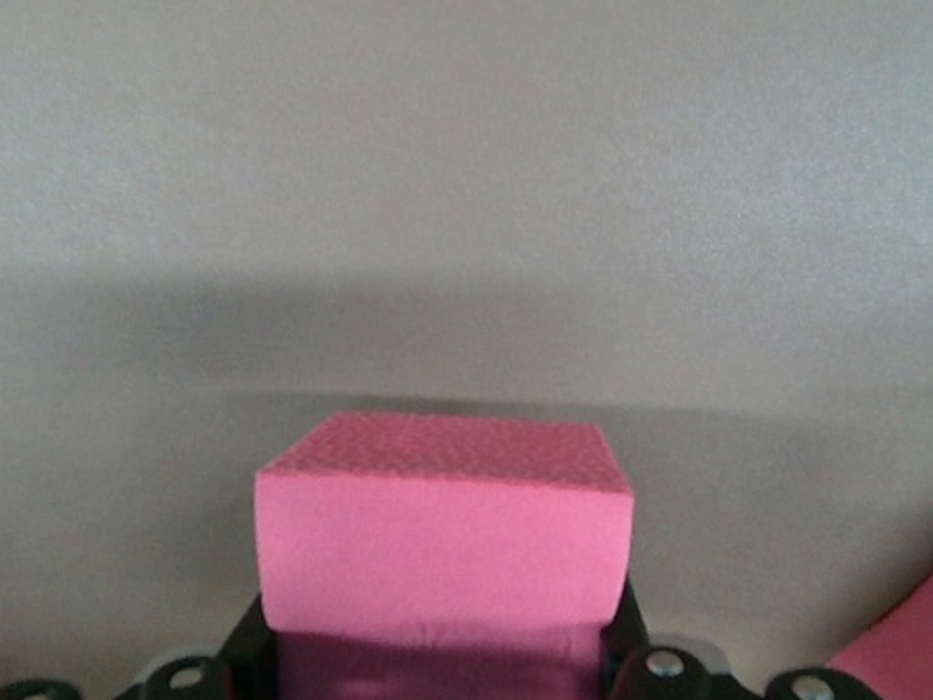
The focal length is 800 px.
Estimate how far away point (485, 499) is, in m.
0.127
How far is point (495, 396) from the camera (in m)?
0.242
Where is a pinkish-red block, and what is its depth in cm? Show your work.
Position in the image: (408, 530)
Edges: (256, 523), (629, 539)
Apparent span = √((629 - 256)² + (539 - 523)²) = 373 px
Physical span ≈ 6.0 cm
Distance = focal length × physical span / apparent span = 800 × 6.0 / 373 = 12.9 cm
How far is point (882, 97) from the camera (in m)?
0.230
